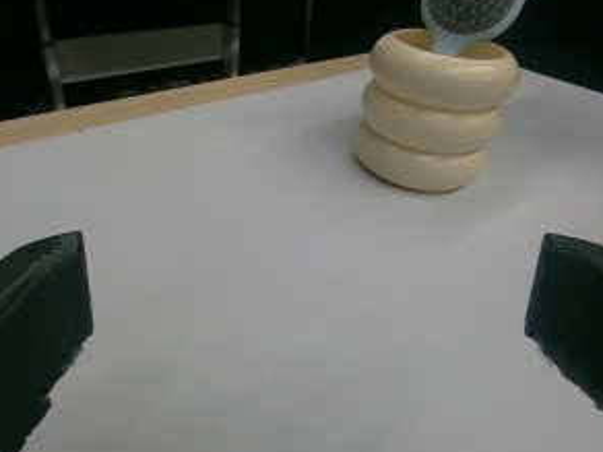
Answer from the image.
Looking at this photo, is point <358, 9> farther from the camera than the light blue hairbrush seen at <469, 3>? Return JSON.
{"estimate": true}
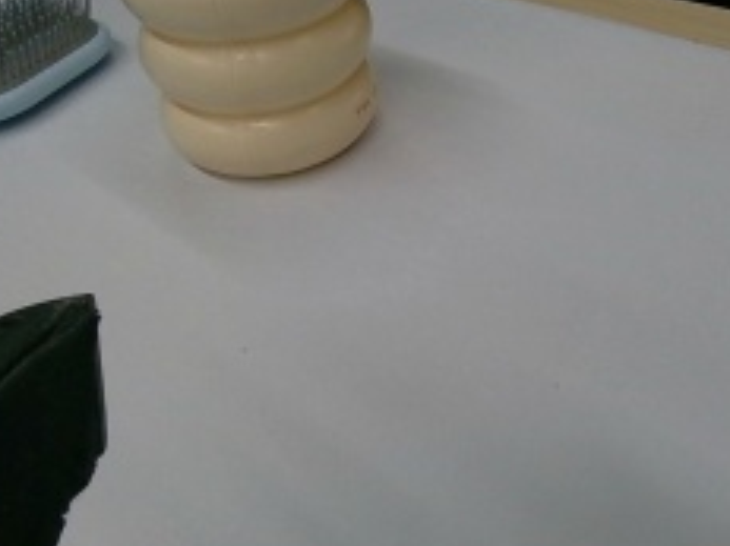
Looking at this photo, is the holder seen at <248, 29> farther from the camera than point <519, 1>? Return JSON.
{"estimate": false}
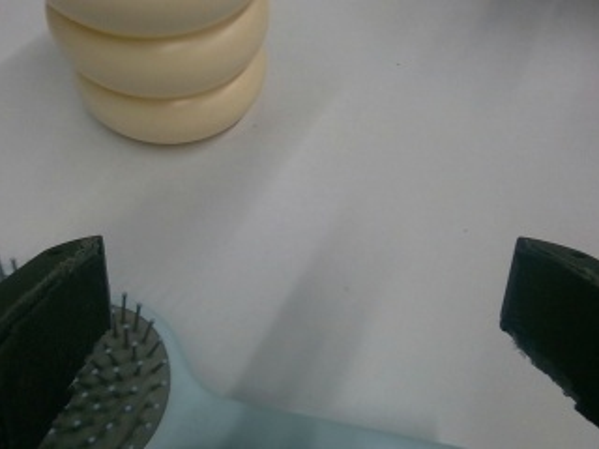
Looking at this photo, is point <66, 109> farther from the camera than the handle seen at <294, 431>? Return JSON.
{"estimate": true}
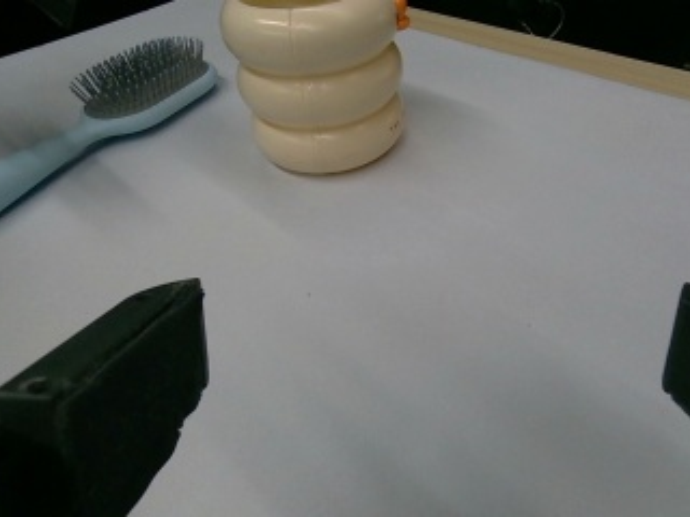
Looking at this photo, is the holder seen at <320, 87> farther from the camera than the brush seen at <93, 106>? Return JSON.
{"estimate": false}
